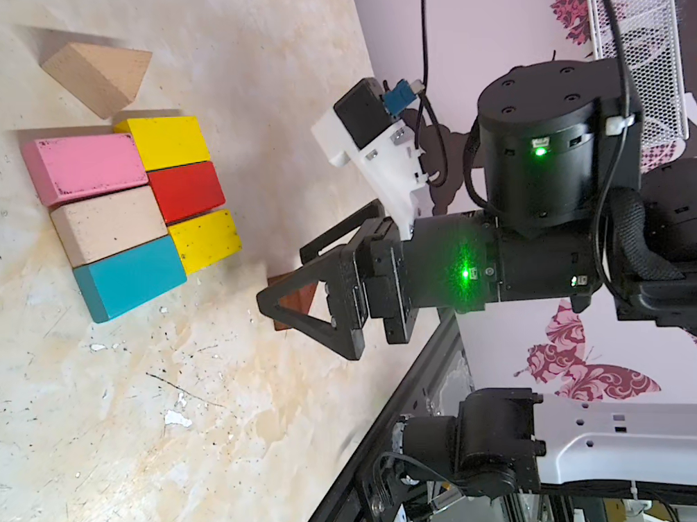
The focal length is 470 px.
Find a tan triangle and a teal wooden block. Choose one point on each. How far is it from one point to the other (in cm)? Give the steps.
Tan triangle: pixel (98, 72), depth ~ 24.9 cm
Teal wooden block: pixel (126, 280), depth ~ 25.7 cm
Difference across the image ~ 10.5 cm
Depth difference = 25.7 - 24.9 = 0.8 cm
Distance = sqrt(difference across the image**2 + depth difference**2) = sqrt(10.5**2 + 0.8**2) = 10.5 cm
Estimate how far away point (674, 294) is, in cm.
23.5
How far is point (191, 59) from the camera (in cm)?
35.4
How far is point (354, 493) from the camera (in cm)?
43.9
